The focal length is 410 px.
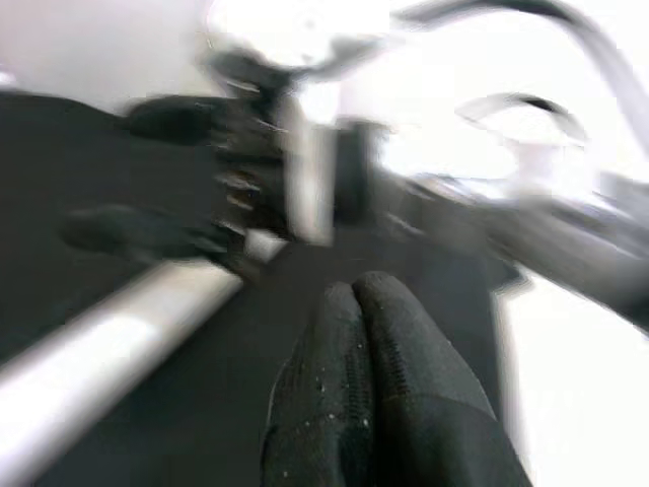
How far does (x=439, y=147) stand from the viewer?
186 millimetres

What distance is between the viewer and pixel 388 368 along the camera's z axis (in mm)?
65

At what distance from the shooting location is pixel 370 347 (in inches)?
2.79

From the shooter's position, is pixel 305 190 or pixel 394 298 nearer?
pixel 394 298

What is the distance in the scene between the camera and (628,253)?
172mm

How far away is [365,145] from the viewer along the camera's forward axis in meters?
0.179

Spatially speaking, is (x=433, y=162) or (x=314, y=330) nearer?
(x=314, y=330)

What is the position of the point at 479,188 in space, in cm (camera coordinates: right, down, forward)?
(6.7, -2.4, 18.4)

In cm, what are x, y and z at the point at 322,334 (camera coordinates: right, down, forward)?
(-0.1, 1.6, 7.2)

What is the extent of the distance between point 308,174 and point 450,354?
0.122m

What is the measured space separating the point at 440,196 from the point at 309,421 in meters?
0.145

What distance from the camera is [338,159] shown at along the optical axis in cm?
17.8

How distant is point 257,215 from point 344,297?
12.6 cm

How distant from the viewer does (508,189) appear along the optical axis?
0.597 feet

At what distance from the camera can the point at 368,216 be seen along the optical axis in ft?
0.624

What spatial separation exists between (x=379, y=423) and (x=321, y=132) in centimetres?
13.6

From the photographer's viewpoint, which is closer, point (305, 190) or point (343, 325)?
point (343, 325)

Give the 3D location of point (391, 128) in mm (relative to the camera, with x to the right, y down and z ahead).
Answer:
(28, -51, 184)

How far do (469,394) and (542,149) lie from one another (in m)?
0.166

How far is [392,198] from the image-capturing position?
18.5cm

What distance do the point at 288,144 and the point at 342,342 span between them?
126 mm
